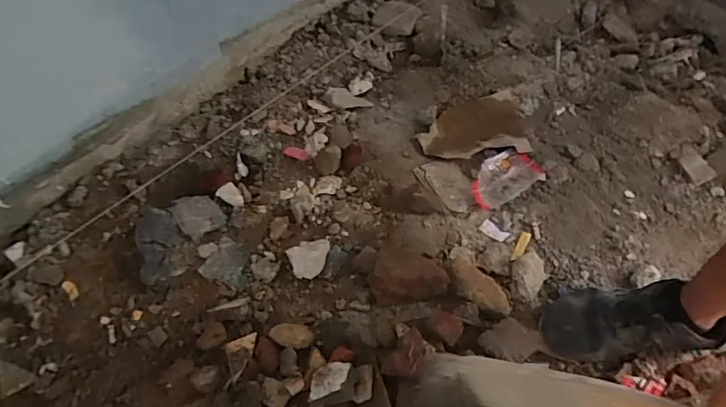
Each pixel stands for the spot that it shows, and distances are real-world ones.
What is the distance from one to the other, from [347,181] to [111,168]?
42.0 centimetres

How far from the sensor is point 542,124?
0.957m

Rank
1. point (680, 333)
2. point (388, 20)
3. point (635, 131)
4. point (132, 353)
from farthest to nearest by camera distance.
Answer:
point (388, 20) > point (635, 131) > point (132, 353) > point (680, 333)

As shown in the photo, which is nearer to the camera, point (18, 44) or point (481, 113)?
point (18, 44)

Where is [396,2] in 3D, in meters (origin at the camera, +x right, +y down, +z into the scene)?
(0.076, -0.463, 1.116)

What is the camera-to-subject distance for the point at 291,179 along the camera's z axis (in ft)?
2.937

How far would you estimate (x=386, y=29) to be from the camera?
108.1 cm

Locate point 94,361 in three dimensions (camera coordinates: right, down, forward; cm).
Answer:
(-41.3, 24.4, 74.6)

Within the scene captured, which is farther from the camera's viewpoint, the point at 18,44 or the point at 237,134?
the point at 237,134

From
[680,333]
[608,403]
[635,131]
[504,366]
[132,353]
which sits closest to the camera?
[608,403]

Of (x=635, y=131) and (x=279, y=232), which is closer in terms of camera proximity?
(x=279, y=232)

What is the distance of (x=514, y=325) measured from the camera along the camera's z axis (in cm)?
73.2

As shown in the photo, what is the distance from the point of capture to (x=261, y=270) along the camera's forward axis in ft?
2.625

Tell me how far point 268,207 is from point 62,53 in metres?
0.386

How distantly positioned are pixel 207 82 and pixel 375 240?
449mm

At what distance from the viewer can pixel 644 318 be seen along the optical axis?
0.669 metres

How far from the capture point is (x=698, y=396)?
681mm

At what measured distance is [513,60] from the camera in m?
1.054

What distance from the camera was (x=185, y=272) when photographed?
77.9cm

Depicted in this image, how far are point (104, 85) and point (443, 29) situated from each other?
27.67 inches

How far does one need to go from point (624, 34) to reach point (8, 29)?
119.1cm

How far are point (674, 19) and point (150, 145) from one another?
1.163 meters

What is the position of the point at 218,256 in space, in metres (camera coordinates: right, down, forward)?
(-0.237, 0.086, 0.794)
